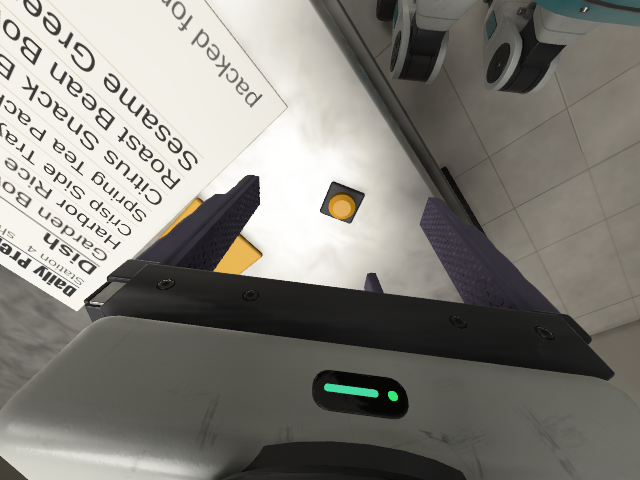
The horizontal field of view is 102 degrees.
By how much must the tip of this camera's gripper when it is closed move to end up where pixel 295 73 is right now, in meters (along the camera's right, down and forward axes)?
(-0.044, -0.157, 0.089)

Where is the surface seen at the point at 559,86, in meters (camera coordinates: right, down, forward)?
(0.896, -0.574, 0.978)

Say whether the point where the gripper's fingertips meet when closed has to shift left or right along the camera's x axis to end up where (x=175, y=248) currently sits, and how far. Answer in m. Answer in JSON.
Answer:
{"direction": "left", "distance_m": 0.076}

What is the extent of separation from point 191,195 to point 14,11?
0.820ft

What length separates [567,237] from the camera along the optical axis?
4.207 ft

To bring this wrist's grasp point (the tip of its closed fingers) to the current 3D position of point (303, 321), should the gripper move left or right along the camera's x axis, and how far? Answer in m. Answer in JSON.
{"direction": "left", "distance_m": 0.021}

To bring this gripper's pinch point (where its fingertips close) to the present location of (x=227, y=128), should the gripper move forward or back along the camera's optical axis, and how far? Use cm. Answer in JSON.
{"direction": "forward", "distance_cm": 12.0}

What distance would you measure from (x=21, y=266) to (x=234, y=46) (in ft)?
1.793

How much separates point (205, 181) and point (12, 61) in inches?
9.59

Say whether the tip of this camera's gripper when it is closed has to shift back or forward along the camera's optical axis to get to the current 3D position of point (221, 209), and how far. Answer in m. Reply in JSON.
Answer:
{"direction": "back", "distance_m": 0.062}

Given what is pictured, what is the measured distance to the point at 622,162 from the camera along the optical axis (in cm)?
109.5

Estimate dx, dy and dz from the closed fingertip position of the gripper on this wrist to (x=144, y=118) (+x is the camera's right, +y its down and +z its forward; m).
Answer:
(-0.236, -0.121, 0.121)

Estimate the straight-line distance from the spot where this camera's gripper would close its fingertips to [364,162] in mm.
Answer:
156

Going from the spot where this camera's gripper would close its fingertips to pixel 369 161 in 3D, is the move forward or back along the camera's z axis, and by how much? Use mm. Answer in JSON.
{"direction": "forward", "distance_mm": 132}

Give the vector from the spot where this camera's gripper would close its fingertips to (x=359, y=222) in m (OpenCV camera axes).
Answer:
(0.041, 0.005, 0.177)

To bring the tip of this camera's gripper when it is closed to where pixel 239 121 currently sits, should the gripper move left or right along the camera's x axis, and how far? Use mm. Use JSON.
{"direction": "left", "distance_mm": 116}

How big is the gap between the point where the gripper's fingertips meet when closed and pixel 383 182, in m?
0.166

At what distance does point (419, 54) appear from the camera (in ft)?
2.017

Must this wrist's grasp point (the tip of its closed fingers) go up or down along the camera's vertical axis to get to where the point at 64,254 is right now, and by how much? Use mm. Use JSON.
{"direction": "down", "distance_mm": 56}

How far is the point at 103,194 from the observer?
15.15 inches
